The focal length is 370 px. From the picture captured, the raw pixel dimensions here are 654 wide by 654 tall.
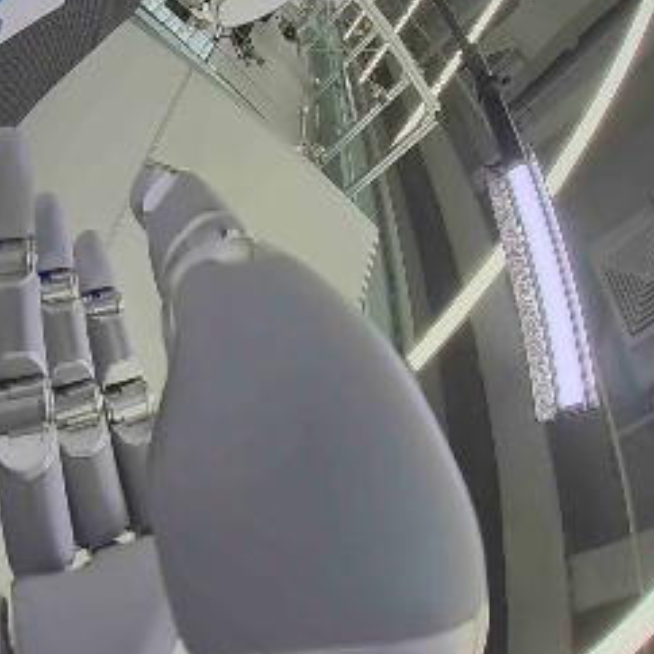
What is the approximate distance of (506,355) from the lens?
2.082 meters

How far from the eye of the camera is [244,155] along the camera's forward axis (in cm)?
115.1

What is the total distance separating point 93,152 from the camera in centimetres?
85.0

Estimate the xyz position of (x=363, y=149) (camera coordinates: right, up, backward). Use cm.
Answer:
(33.7, 111.7, -286.6)

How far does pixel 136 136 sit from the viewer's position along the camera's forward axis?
93.2 centimetres

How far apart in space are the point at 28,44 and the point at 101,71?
834mm

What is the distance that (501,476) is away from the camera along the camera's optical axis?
6.344 feet

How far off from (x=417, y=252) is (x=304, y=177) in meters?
1.599

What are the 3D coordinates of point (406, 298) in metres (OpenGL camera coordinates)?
(0.555, 0.151, -2.572)

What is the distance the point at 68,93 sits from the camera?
2.550ft

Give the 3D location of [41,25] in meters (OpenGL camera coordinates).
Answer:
(-0.245, 0.234, -0.220)

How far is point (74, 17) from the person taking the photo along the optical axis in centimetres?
28.2

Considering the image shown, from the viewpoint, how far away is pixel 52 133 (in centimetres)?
75.5

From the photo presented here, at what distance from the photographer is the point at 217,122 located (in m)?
1.083

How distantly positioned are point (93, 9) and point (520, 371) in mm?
2224

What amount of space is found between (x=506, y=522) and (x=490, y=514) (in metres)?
0.099
